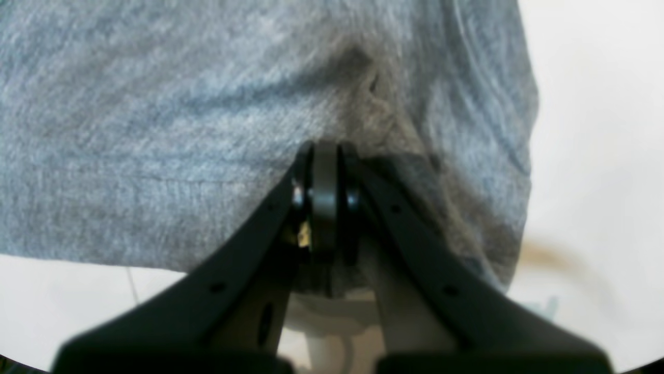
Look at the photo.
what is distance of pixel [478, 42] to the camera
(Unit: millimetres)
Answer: 93 millimetres
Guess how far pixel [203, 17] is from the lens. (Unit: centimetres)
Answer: 10.6 centimetres
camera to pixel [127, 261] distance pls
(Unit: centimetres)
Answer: 13.5 centimetres
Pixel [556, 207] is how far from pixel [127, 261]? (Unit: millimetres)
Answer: 194 millimetres
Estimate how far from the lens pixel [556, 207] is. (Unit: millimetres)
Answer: 117 millimetres
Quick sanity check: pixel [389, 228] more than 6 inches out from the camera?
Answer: no
